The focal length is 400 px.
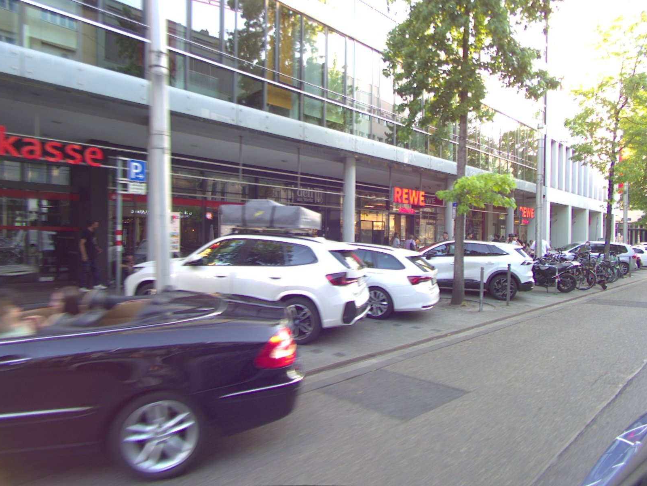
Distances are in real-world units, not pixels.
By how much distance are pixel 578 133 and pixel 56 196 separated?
3049 centimetres

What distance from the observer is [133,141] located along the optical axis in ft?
35.3

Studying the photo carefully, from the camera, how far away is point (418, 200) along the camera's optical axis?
52.3 ft

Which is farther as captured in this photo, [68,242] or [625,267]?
[625,267]

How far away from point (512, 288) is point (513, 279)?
240 millimetres

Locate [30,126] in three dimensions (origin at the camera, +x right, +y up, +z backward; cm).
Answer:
(-700, 269, -929)

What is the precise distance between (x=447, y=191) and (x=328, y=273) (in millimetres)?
5012

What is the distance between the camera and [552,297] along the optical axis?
1176 cm

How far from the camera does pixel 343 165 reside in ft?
44.5

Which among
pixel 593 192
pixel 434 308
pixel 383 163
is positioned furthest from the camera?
pixel 593 192

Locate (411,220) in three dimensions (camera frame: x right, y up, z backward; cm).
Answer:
(460, 116, -2128)

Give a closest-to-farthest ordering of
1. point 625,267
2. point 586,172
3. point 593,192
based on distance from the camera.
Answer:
1. point 625,267
2. point 586,172
3. point 593,192

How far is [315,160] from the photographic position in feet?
45.1

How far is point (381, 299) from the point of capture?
8.20 meters

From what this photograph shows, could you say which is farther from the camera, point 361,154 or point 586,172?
point 586,172

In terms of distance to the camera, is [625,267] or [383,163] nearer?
[383,163]

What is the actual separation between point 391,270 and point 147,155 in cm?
584

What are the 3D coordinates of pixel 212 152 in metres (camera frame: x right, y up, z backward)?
(-3.41, 2.69, -12.20)

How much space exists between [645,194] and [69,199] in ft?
117

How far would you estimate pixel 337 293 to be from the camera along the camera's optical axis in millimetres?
6092

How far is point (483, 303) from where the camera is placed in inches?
371

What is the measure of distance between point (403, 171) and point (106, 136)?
417 inches

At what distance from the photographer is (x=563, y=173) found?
26110 mm
